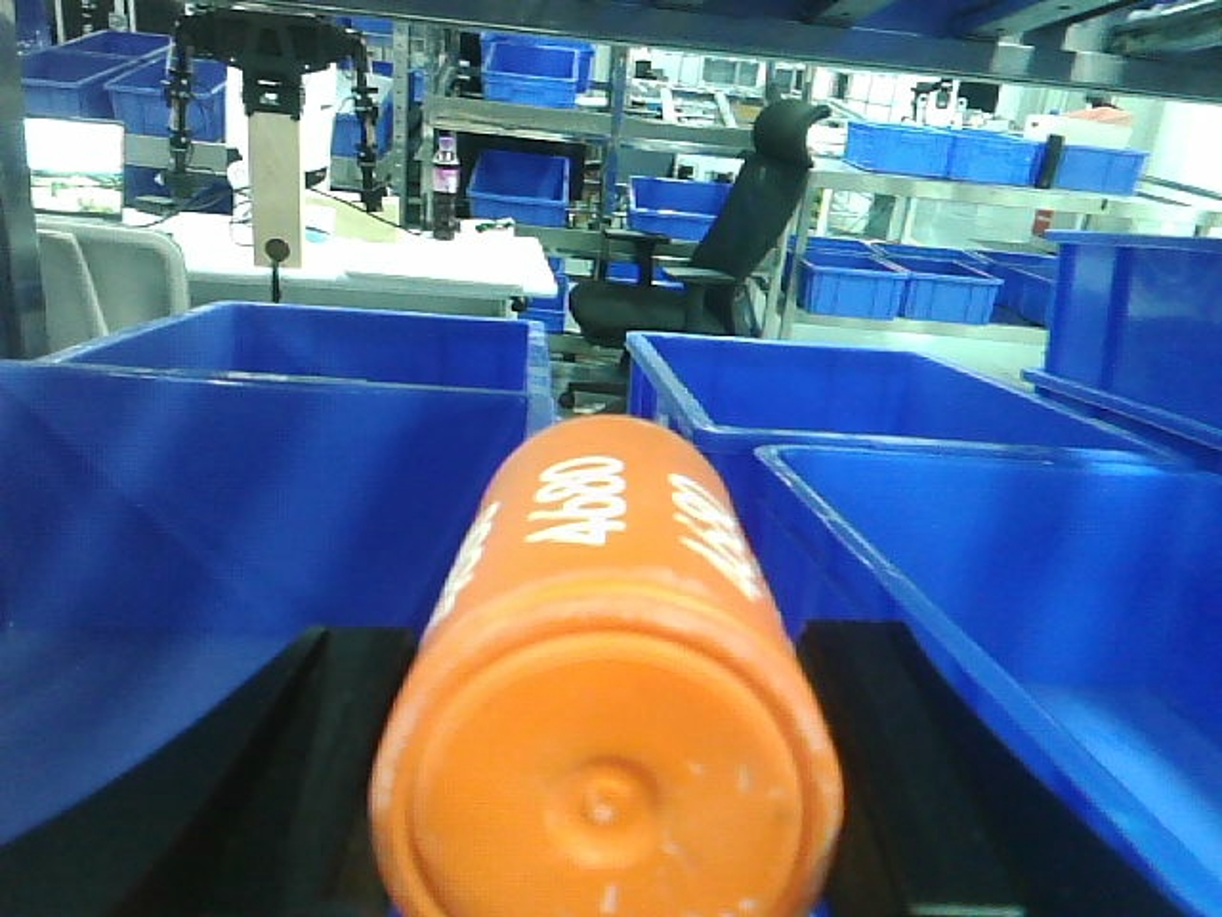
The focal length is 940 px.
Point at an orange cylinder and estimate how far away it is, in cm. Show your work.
Position in the image: (608, 763)
Edge pixels: (411, 665), (800, 665)
Size in pixels = 800 - 411 = 389 px
Actual size ≈ 4.0 cm
Depth = focal length × actual size / size in pixels = 940 × 4.0 / 389 = 9.7 cm
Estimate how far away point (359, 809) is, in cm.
9.1
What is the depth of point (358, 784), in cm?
9.3
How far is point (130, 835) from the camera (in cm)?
7.3
